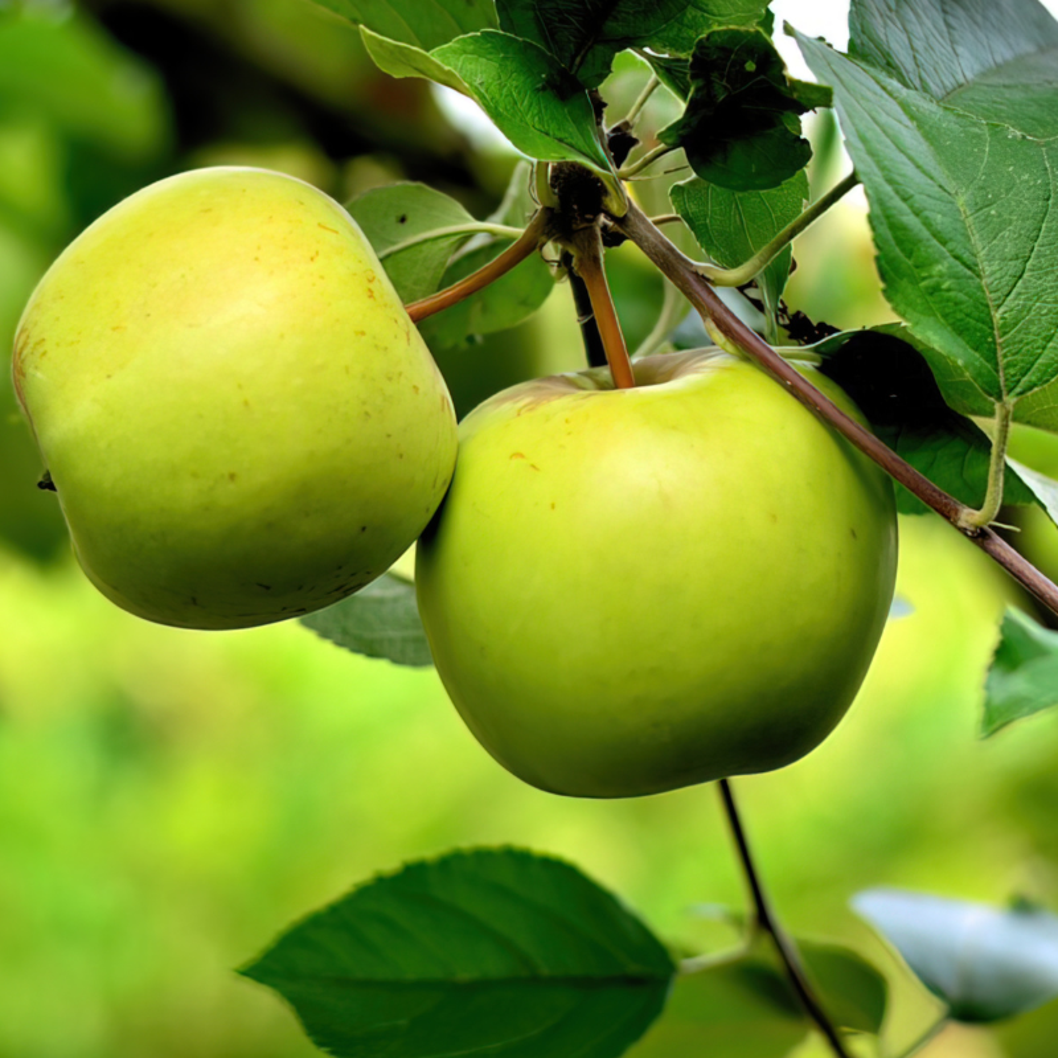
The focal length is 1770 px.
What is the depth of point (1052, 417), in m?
0.29
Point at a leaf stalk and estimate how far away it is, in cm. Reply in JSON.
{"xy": [452, 232], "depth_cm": 32.4}
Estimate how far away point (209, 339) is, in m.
0.25
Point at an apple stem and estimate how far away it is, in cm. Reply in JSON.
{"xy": [602, 302], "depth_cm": 28.9}
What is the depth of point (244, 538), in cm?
25.5
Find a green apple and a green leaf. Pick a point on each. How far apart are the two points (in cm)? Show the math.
Green apple: at (655, 577), depth ≈ 26.1 cm
Green leaf: at (914, 414), depth ≈ 28.8 cm
Difference across the image ≈ 5.1 cm
Depth difference = 28.8 - 26.1 = 2.7 cm
Distance = sqrt(difference across the image^2 + depth difference^2) = sqrt(5.1^2 + 2.7^2) = 5.8 cm
